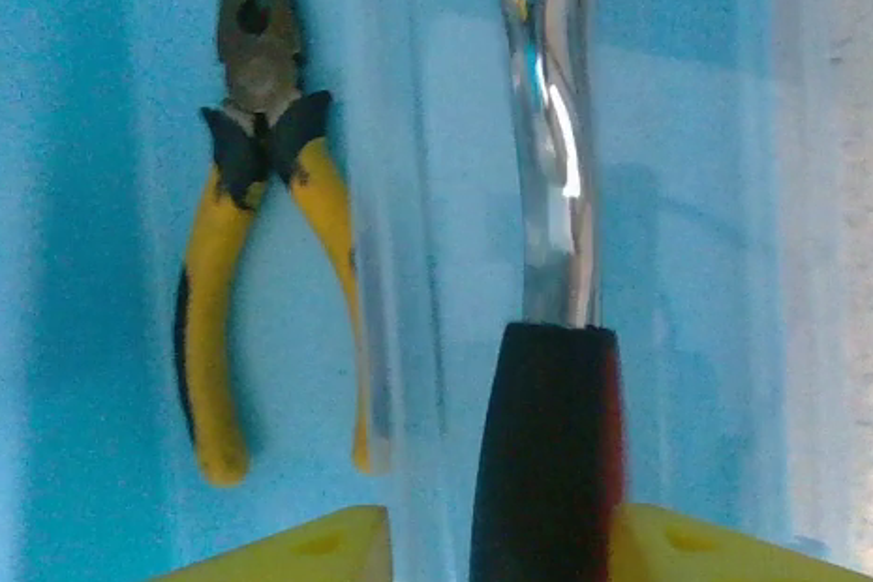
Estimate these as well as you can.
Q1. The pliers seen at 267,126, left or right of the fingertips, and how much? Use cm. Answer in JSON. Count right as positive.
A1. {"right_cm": -5.9}

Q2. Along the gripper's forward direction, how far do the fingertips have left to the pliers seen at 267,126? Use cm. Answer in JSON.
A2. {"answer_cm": 11.6}

